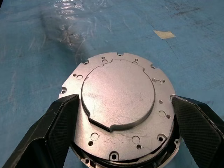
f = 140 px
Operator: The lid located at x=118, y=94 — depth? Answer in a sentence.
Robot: The depth of the lid located at x=118, y=94 is 0.094 m.
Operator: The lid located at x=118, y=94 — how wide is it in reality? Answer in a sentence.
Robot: For the lid located at x=118, y=94, the width is 0.064 m.
